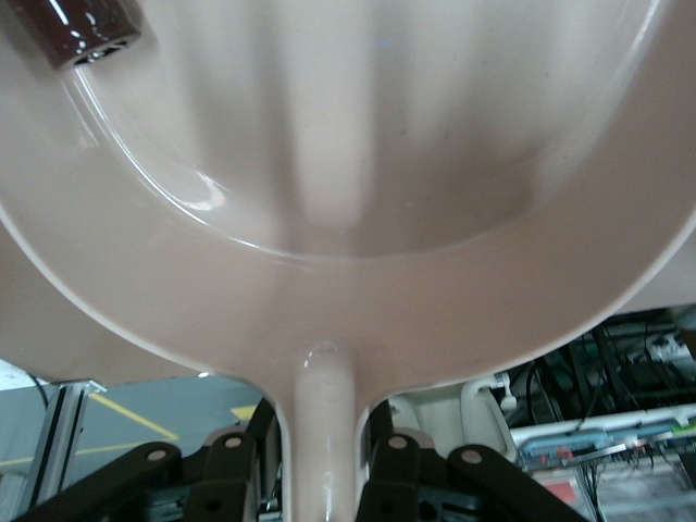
When you look at this picture and think about how far things are from the camera, which would you say is nearer, the handle at [325, 435] or the spot at pixel [404, 295]?
[A] the handle at [325, 435]
[B] the spot at pixel [404, 295]
Answer: [A] the handle at [325, 435]
Quick one: depth of the spot at pixel [637, 239]?
[A] 5 inches
[B] 9 inches
[C] 3 inches
[D] 1 inch
Answer: [A] 5 inches
please estimate depth for the spot at pixel [390, 310]
[A] 6 inches
[B] 9 inches
[C] 14 inches
[D] 4 inches
Answer: [A] 6 inches
which one is more distant the spot at pixel [252, 370] or the spot at pixel [390, 480]
[A] the spot at pixel [252, 370]
[B] the spot at pixel [390, 480]
Answer: [A] the spot at pixel [252, 370]
Compute the depth of the spot at pixel [612, 170] in camera coordinates.
[A] 3 inches
[B] 10 inches
[C] 5 inches
[D] 2 inches
Answer: [C] 5 inches
Camera distance of the spot at pixel [277, 270]?
[A] 7 inches
[B] 11 inches
[C] 19 inches
Answer: [A] 7 inches
